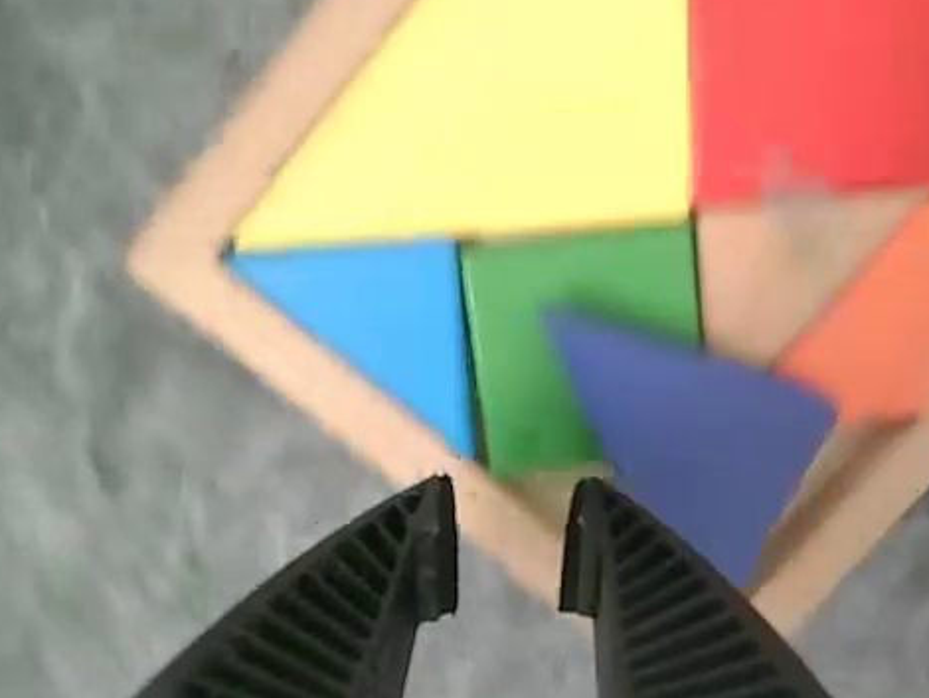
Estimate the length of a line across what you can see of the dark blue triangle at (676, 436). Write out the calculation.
True size: about 4.1 cm
Endpoints: (572, 382), (793, 497)
Size in pixels = sqrt((793 - 572)^2 + (497 - 382)^2) = 249 px
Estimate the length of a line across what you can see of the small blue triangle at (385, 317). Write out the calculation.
True size: about 2.4 cm
Endpoints: (351, 360), (447, 240)
Size in pixels = sqrt((447 - 351)^2 + (360 - 240)^2) = 154 px
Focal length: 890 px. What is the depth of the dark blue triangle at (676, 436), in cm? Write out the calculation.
Depth = focal length * true size / size in pixels = 890 * 4.1 / 249 = 14.7 cm
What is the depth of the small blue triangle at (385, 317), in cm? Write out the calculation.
Depth = focal length * true size / size in pixels = 890 * 2.4 / 154 = 13.9 cm
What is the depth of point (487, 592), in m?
0.159
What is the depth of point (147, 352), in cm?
14.5
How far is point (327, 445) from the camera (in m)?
0.151
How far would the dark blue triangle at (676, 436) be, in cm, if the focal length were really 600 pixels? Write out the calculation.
Depth = focal length * true size / size in pixels = 600 * 4.1 / 249 = 9.9 cm
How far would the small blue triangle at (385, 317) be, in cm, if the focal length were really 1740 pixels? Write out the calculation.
Depth = focal length * true size / size in pixels = 1740 * 2.4 / 154 = 27.1 cm
